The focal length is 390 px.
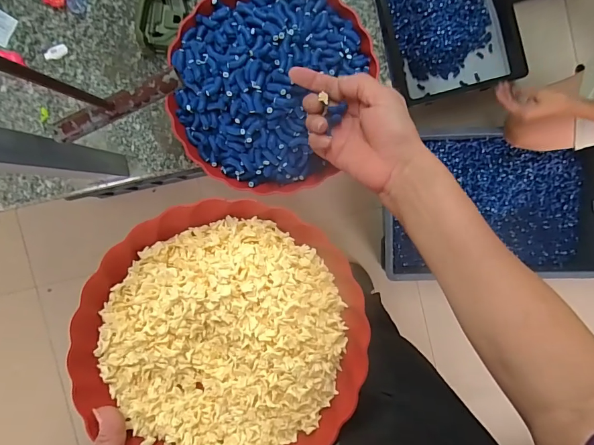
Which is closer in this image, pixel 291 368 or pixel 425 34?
pixel 291 368

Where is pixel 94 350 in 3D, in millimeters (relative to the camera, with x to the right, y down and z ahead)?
(-178, 112, 342)

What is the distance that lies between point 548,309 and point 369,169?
178mm

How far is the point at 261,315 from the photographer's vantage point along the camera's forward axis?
13.28 inches

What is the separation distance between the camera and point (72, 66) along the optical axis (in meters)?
0.513

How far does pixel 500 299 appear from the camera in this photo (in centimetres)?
30.1

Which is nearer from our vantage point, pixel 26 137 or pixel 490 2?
pixel 26 137

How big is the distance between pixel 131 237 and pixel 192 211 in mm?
56

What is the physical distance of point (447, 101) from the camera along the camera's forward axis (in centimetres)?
105.4

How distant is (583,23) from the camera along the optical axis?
3.762 feet

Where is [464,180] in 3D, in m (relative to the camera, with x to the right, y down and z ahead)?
(0.493, -0.123, 1.149)

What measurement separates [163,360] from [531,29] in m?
1.385

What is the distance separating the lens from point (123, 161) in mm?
509

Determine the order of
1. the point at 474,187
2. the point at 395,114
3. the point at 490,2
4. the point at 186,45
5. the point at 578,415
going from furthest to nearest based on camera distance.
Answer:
the point at 474,187, the point at 490,2, the point at 186,45, the point at 395,114, the point at 578,415

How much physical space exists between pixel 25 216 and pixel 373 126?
1.313m

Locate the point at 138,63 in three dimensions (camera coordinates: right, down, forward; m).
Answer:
(-0.206, -0.207, 0.508)

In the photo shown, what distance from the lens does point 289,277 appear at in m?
0.346

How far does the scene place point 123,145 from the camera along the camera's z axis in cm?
51.5

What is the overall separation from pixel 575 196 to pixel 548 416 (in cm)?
106.6

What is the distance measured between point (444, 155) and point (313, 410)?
38.18 inches

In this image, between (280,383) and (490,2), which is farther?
(490,2)

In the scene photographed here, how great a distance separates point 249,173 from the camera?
0.472 meters

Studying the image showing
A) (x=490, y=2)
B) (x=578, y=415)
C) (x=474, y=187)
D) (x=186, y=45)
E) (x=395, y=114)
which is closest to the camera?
(x=578, y=415)
